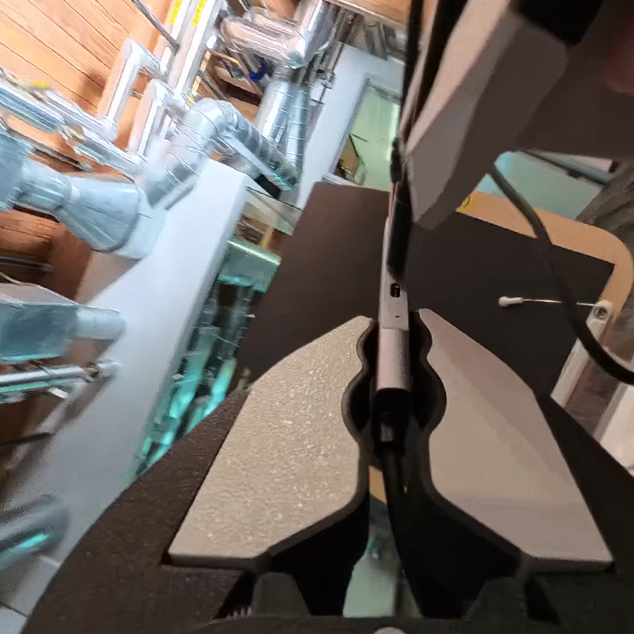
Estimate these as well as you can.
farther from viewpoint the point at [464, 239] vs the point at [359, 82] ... point at [359, 82]
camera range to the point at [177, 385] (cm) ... 391.1
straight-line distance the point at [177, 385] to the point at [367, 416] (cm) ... 400.7
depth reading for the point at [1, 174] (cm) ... 212.0
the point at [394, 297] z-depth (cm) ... 12.4
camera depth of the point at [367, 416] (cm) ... 10.7
